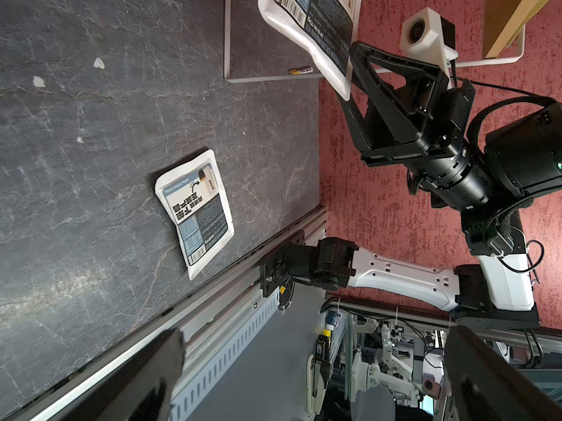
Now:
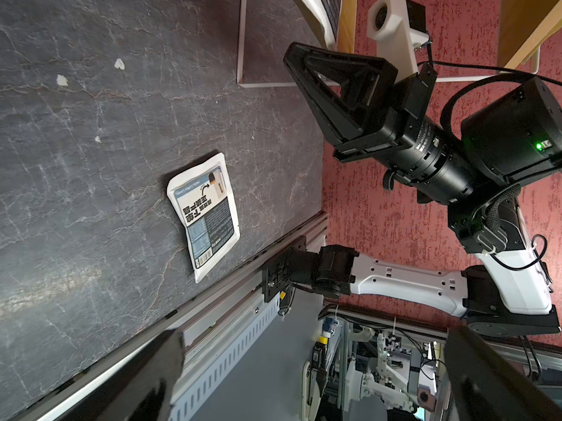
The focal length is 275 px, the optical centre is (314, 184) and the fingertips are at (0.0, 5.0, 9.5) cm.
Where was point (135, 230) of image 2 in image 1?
[124, 229]
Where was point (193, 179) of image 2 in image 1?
[182, 177]
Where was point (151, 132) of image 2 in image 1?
[135, 131]
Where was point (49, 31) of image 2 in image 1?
[22, 32]
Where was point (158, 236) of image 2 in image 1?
[148, 235]
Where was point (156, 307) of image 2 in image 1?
[150, 305]
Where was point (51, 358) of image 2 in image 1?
[44, 358]
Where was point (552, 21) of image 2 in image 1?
[531, 1]
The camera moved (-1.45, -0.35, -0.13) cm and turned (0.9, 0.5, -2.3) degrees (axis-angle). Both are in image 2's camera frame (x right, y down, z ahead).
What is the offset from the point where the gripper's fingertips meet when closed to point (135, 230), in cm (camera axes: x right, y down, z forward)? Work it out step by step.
Same point in image 1: (124, 229)
Lens distortion: small
With the camera's turn undone = (124, 229) rotated by (-0.9, -0.5, 2.3) degrees = (118, 226)
Disparity in x = 118 − 135 = -17 px
Pixels from centre = 118 − 314 = -196 px
Depth = (focal length × move right − pixels from centre × move ahead) ÷ disparity = (275 × (-1.45) − (-196) × (-0.13)) ÷ (-17) = (-398.75 − 25.48) ÷ (-17) = -424.23 ÷ (-17) = 25.0 cm
Right of the camera ≈ -16.3 cm
Down from the camera ≈ 3.8 cm
Offset = (right, down, depth) − fingertips = (-16.3, 3.8, 25.0) − (0.0, 5.0, 9.5) = (-16.3, -1.2, 15.5) cm
If I closed now, would that point be between the fingertips? no
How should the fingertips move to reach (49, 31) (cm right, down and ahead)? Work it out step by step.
Same point in image 1: (22, 32)
Lens distortion: small
With the camera's turn undone = (22, 32) rotated by (-0.9, -0.5, 2.3) degrees = (26, 25)
Disparity in x = 26 − 49 = -23 px
Pixels from centre = 26 − 314 = -288 px
Depth = (focal length × move right − pixels from centre × move ahead) ÷ disparity = (275 × (-1.45) − (-288) × (-0.13)) ÷ (-23) = (-398.75 − 37.44) ÷ (-23) = -436.19 ÷ (-23) = 19.0 cm
Right of the camera ≈ -18.4 cm
Down from the camera ≈ -10.0 cm
Offset = (right, down, depth) − fingertips = (-18.4, -10.0, 19.0) − (0.0, 5.0, 9.5) = (-18.4, -15.0, 9.5) cm
If I closed now, would that point be between the fingertips? no
